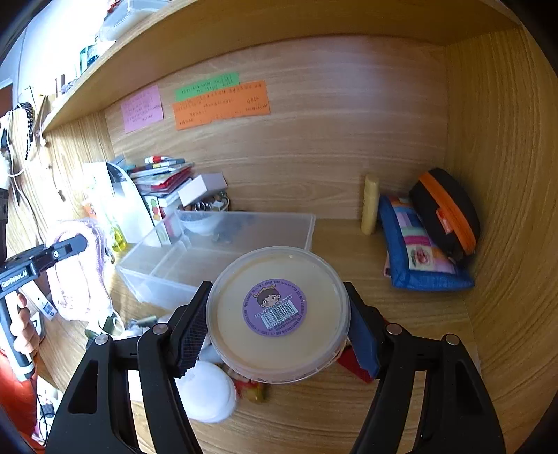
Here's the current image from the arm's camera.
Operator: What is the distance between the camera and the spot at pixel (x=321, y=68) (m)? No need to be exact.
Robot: 0.27 m.
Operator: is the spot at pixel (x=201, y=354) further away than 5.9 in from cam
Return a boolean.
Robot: True
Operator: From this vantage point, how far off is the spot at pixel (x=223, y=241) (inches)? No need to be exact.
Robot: 15 in.
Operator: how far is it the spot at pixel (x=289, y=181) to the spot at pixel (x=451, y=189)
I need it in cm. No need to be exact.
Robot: 29 cm.
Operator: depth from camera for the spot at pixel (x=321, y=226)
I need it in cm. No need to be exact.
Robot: 41 cm.
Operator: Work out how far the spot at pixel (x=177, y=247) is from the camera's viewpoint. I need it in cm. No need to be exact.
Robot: 37 cm.
